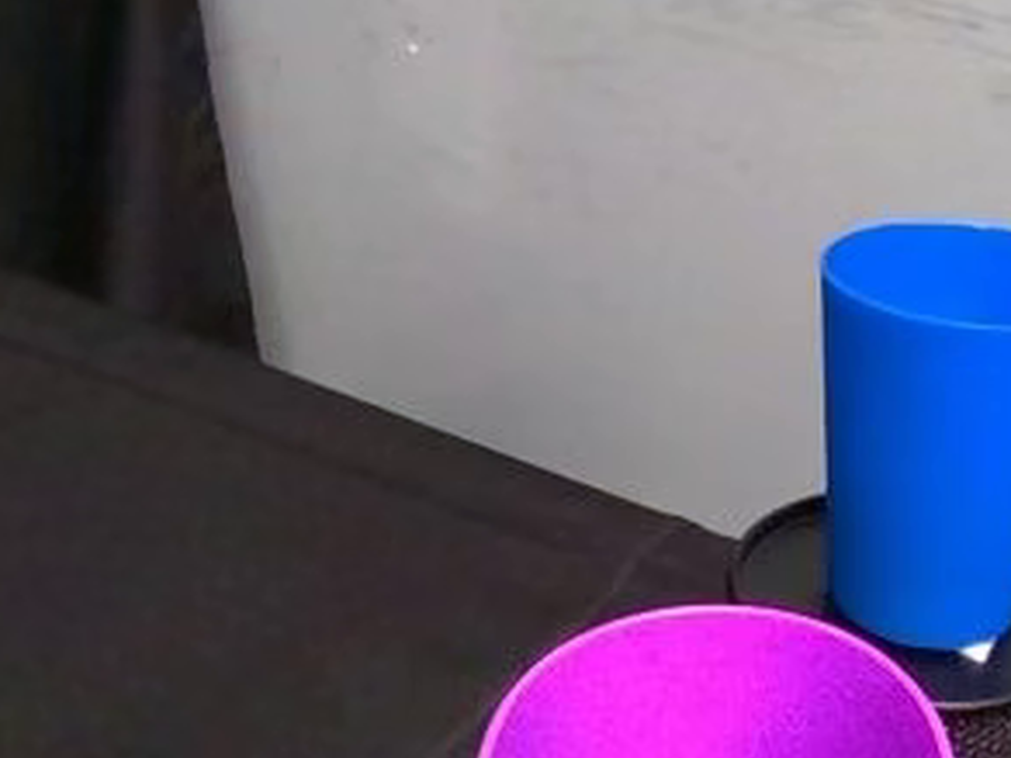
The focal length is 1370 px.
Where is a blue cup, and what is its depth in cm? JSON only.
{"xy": [964, 334], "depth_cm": 26.2}
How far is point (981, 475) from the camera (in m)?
0.279
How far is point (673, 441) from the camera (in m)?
0.888
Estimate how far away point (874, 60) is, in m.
0.709
